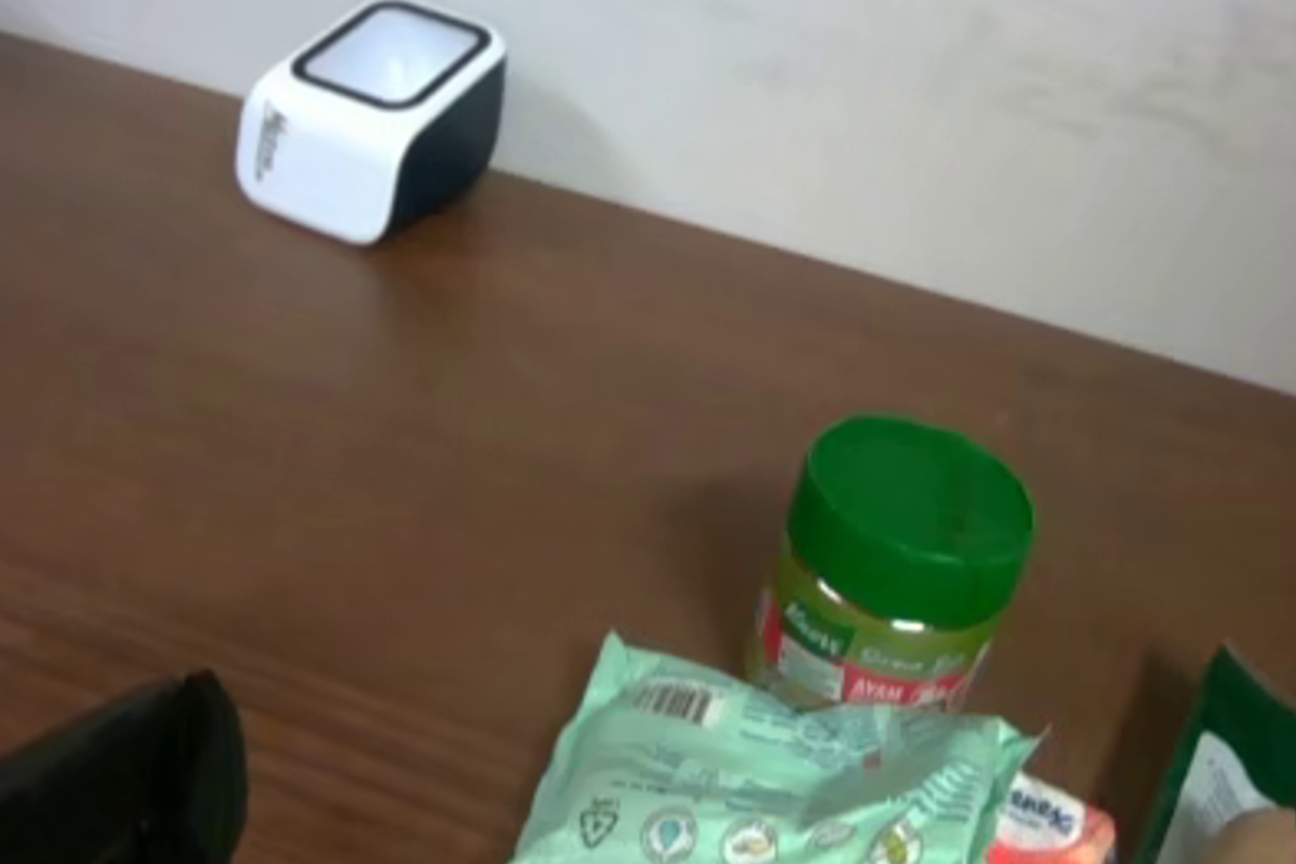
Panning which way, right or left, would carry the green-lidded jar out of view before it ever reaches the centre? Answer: left
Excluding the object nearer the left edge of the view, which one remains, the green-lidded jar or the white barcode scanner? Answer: the green-lidded jar
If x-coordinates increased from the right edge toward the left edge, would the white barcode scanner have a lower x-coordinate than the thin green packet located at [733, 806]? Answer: no
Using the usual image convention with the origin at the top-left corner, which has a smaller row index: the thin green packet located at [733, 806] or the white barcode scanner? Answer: the white barcode scanner
